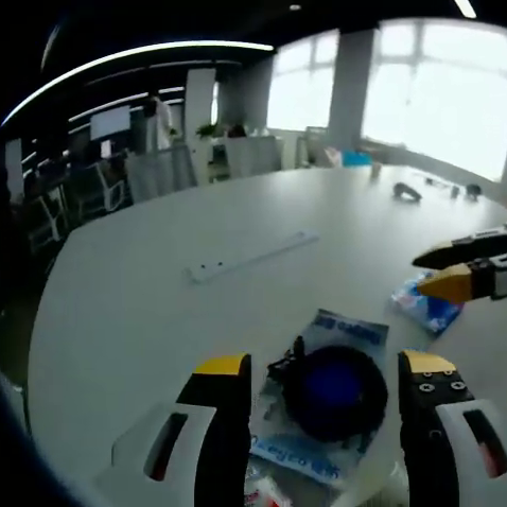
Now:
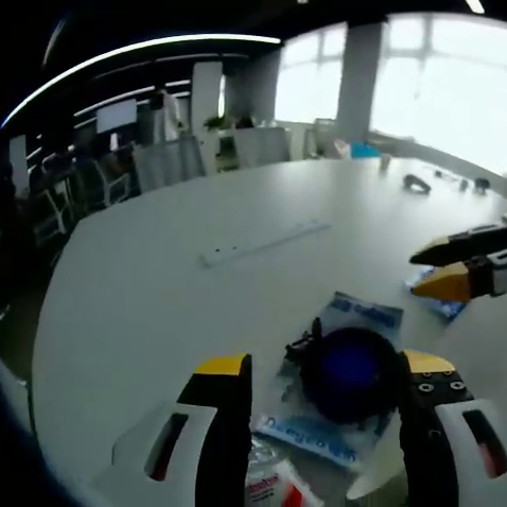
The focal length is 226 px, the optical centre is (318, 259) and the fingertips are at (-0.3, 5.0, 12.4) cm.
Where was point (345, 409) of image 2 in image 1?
[329, 427]
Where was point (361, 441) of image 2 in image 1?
[344, 459]
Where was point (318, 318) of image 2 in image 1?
[301, 337]
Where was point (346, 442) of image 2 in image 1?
[329, 460]
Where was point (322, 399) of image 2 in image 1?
[305, 418]
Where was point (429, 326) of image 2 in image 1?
[416, 340]
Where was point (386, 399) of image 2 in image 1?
[369, 418]
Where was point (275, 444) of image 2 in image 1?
[256, 462]
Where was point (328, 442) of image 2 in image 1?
[310, 460]
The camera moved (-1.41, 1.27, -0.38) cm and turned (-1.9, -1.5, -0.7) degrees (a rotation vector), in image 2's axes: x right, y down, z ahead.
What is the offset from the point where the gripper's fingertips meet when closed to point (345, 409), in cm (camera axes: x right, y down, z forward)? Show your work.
In image 1: (329, 427)
Lens distortion: too large to triangulate
Depth ≈ 18.5 cm
Right of the camera ≈ 2.6 cm
Down from the camera ≈ 14.7 cm
Offset = (right, down, depth) − fingertips = (2.6, 14.7, 18.5) − (-0.3, 5.0, 12.4) = (2.9, 9.7, 6.1) cm
Between the fingers? no
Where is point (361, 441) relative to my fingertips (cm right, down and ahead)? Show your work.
In image 1: (344, 459)
Lens distortion: too large to triangulate
Depth ≈ 16.0 cm
Right of the camera ≈ 4.0 cm
Down from the camera ≈ 17.3 cm
Offset = (right, down, depth) − fingertips = (4.0, 17.3, 16.0) − (-0.3, 5.0, 12.4) = (4.3, 12.3, 3.6) cm
Between the fingers? no
